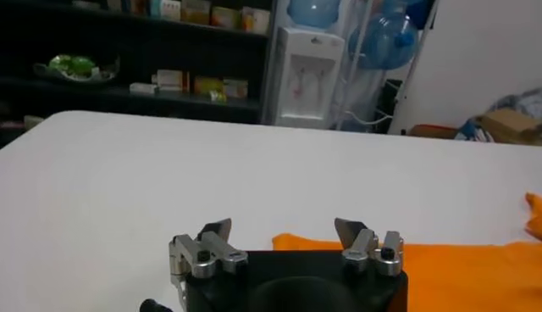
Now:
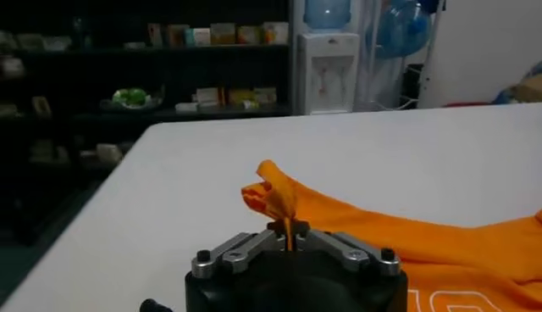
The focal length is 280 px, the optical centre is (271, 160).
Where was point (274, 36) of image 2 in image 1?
[253, 24]
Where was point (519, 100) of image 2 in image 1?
[484, 131]
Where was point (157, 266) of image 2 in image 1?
out of view
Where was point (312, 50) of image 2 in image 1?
[293, 47]
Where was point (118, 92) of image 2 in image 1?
[57, 58]
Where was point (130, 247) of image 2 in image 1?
out of view
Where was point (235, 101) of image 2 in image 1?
[200, 89]
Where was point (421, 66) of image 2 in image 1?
[400, 82]
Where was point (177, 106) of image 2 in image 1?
[132, 85]
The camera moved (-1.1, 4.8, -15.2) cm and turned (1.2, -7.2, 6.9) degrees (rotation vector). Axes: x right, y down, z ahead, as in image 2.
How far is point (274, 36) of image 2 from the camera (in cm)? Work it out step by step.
Match in image 1: (253, 24)
Lens distortion: small
Corrected for the turn = (253, 24) rotated by (-1.2, 7.2, -6.9) degrees = (272, 33)
Shift in y = 33 − 36 = -3 px, too small to triangulate
Depth ≈ 155.2 cm
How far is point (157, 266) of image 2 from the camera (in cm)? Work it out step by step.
Match in image 1: out of view, so can't triangulate
Depth ≈ 28.3 cm
